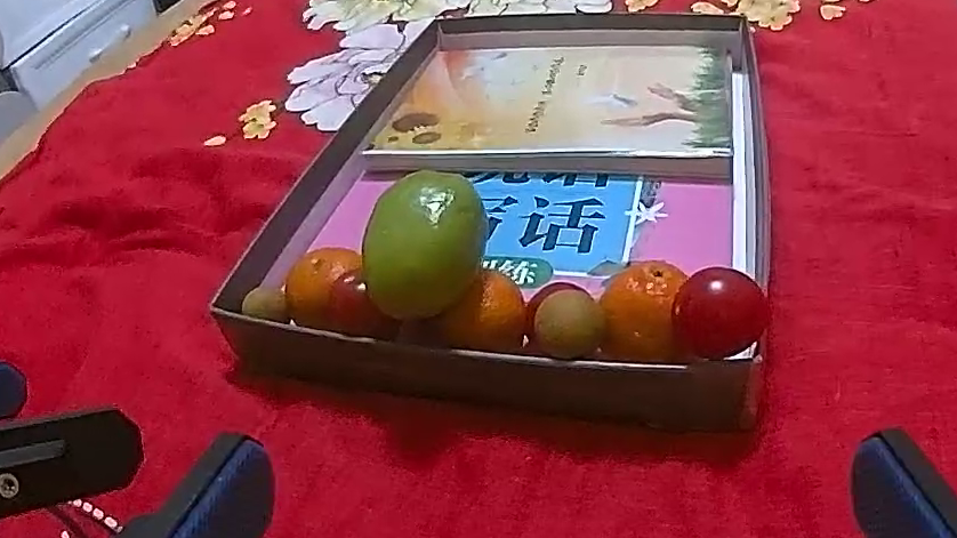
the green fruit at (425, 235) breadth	4.2 centimeters
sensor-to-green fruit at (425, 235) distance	23.2 centimeters
